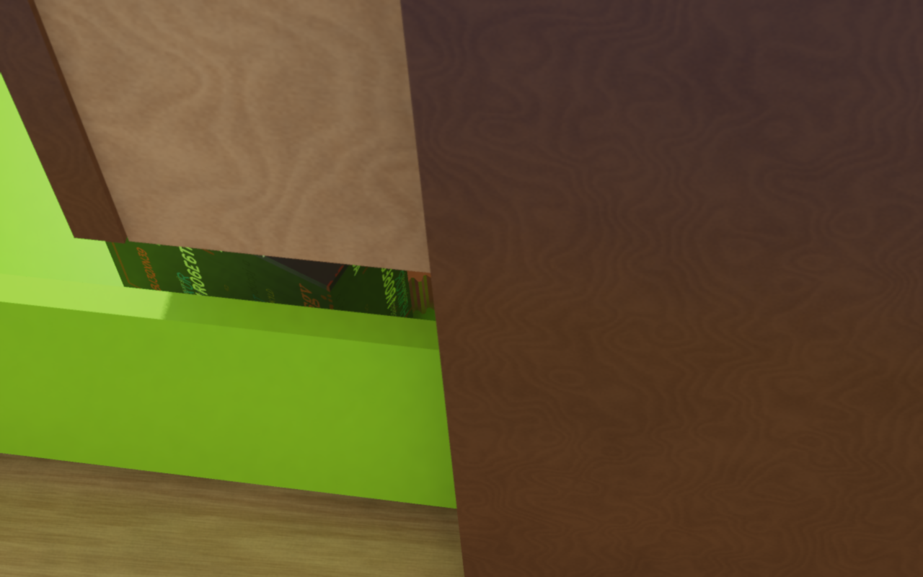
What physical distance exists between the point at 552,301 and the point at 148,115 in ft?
0.295

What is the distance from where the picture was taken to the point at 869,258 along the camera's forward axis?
296 mm

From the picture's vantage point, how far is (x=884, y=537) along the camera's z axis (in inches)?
15.63

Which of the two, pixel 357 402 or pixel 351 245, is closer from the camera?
pixel 351 245

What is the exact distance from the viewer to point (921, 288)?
0.991 ft

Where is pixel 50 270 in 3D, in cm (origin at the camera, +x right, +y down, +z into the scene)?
(-13.1, -0.6, 51.6)

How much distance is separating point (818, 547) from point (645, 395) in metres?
0.084

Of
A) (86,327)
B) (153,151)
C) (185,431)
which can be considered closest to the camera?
(153,151)

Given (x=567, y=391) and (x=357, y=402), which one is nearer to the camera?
(x=567, y=391)

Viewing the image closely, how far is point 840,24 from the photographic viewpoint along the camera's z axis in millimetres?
245

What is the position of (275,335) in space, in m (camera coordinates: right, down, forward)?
(-0.046, 0.012, 0.397)

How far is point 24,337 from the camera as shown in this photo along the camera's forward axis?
0.419m

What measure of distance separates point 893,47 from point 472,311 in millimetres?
115

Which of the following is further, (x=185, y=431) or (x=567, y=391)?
(x=185, y=431)

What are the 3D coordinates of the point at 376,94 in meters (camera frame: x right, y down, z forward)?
(-0.016, -0.037, 0.309)

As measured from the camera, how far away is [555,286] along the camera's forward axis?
321mm

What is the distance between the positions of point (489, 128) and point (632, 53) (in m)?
0.033

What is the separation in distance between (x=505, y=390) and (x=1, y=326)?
0.139m

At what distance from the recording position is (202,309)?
1.313 feet

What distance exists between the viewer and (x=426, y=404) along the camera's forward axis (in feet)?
1.366

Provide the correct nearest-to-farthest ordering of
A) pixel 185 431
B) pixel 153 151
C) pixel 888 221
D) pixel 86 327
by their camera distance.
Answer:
1. pixel 888 221
2. pixel 153 151
3. pixel 86 327
4. pixel 185 431

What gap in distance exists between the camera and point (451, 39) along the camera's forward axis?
0.262m

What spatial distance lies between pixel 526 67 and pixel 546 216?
0.043 m
